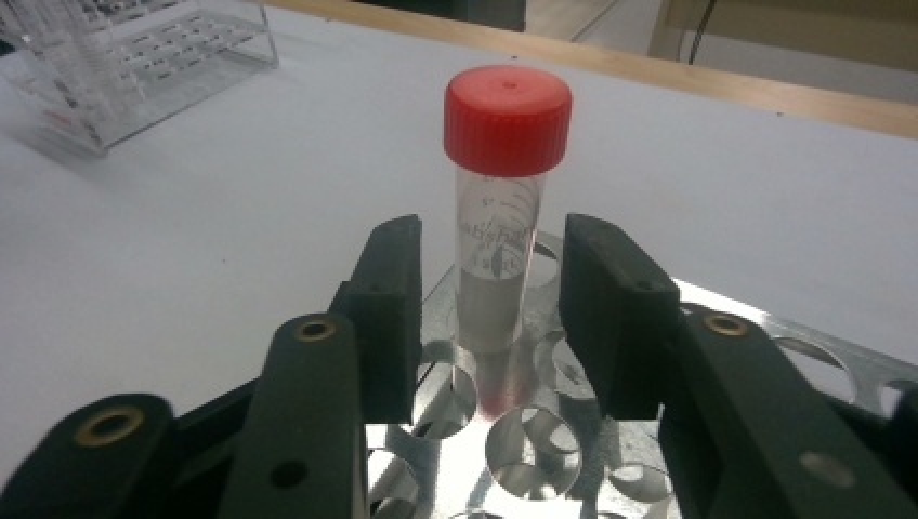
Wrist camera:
Need depth of the red cap at (x=509, y=120) from the camera. Answer in inches. A rough figure will do.
3 inches.
Is the width of the red cap at (x=509, y=120) above 1.8 inches? Reply YES or NO.
NO.
